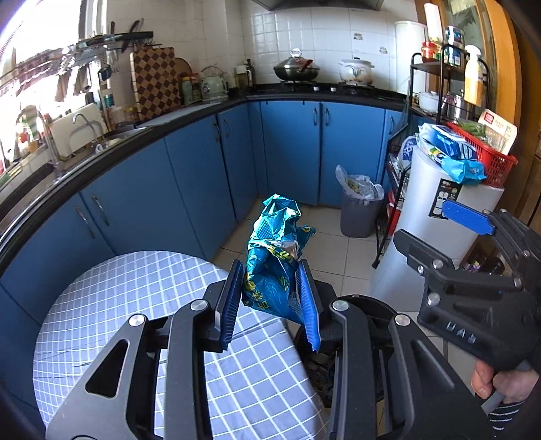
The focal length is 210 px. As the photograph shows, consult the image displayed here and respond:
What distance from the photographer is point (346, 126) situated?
1069mm

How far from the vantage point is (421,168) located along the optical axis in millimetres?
490

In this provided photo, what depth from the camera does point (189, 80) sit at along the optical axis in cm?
120.6

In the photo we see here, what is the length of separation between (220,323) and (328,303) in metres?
0.04

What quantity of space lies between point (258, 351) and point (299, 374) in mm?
64

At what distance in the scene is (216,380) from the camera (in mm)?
205

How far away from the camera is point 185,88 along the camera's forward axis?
3.993ft

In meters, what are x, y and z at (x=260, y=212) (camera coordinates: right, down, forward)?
(-0.064, -0.040, 1.492)

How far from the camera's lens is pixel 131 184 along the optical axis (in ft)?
1.86

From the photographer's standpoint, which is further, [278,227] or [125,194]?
[125,194]

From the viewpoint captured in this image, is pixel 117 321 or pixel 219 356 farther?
pixel 117 321

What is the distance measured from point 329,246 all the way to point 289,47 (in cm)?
155.1

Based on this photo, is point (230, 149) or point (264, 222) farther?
point (230, 149)

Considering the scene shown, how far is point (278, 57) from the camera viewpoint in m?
1.35

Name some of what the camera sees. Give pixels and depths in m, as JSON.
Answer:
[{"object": "crumpled blue wrapper", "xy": [276, 258], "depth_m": 0.117}, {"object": "round desk", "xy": [142, 291], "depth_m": 0.318}]

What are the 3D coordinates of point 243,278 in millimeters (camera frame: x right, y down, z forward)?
(-14, 33, 110)

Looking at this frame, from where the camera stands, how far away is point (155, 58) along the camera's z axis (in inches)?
30.79

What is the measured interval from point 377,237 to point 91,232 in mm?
1278
